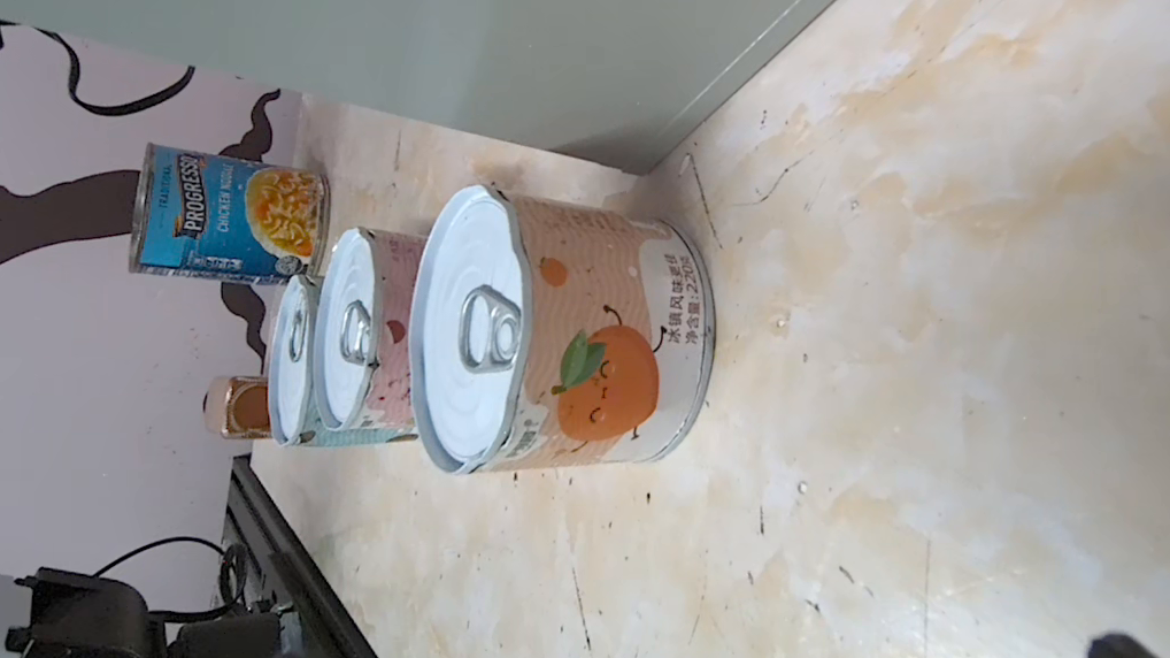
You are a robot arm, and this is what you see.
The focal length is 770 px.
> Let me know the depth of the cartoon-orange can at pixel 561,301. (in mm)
195
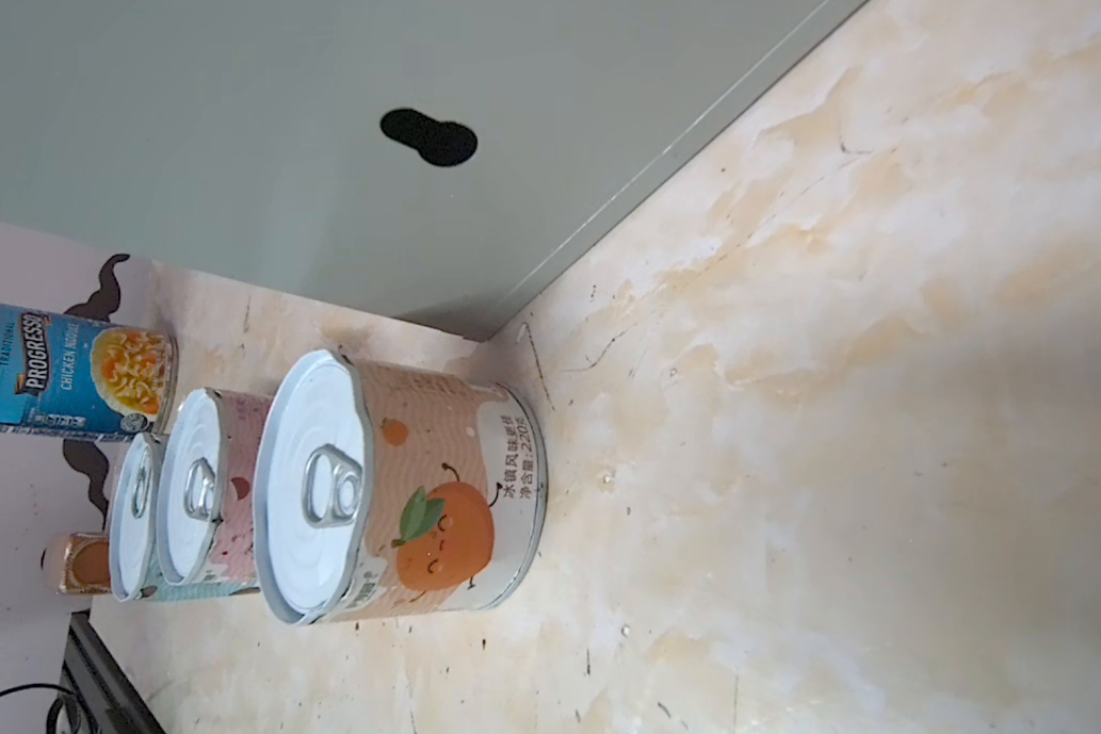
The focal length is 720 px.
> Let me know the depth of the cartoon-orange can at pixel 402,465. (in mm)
193
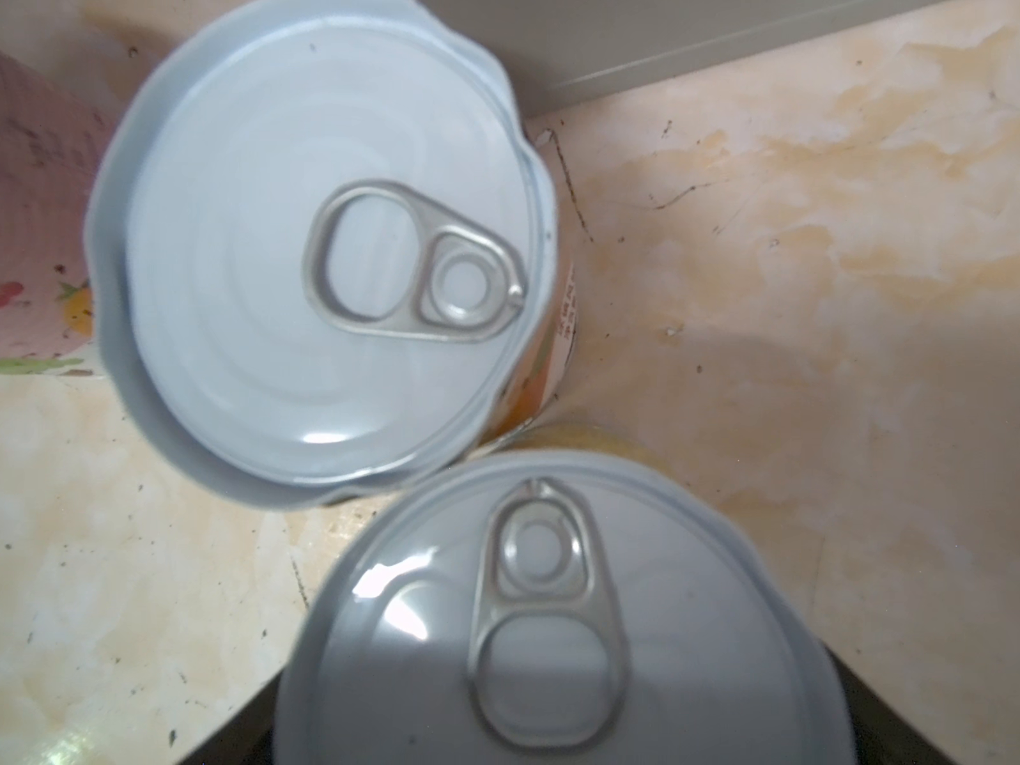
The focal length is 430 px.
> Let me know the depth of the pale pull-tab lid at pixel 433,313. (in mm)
64
